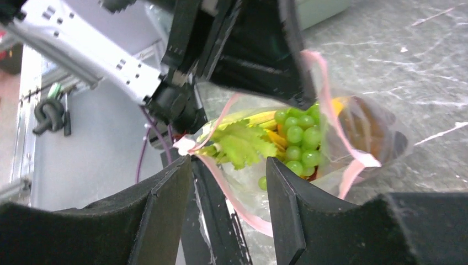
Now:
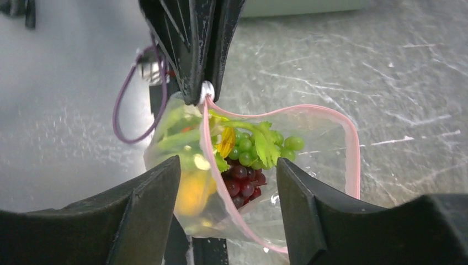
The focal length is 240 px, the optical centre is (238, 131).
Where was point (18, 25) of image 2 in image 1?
[59, 135]
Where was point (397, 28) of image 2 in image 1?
[396, 11]
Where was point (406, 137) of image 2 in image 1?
[458, 123]
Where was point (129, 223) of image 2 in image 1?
on the gripper
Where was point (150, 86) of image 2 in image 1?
[161, 153]
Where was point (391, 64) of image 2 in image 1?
[403, 49]
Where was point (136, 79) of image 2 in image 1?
[149, 150]
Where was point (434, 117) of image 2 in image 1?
out of view
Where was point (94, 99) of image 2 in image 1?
[117, 180]
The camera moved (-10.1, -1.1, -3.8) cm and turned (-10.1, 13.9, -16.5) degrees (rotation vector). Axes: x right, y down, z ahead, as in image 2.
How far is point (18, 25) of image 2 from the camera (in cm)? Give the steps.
Same point in image 1: (59, 135)
Lens distortion: small
Without the rotation = (59, 135) rotated by (10.1, -13.9, 16.5) degrees = (-48, 11)
Shift in x = -48 - 18 = -66 px
Pixels from centre = -48 - 238 = -286 px
Depth = (focal length * move right - pixels from centre * move ahead) / shift = (240 * (-10.1) - (-286) * (-3.8)) / (-66) = (-2424 - 1086.8) / (-66) = -3510.8 / (-66) = 53.2 cm
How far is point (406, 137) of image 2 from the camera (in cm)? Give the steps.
Same point in image 1: (458, 123)
Lens distortion: small
Without the rotation = (458, 123) rotated by (10.1, -13.9, 16.5) degrees = (369, 131)
Shift in x = 369 - 406 = -37 px
Pixels from centre = 369 - 238 = 131 px
Depth = (focal length * move right - pixels from centre * move ahead) / shift = (240 * (-10.1) - 131 * (-3.8)) / (-37) = (-2424 - (-497.8)) / (-37) = -1926.2 / (-37) = 52.1 cm
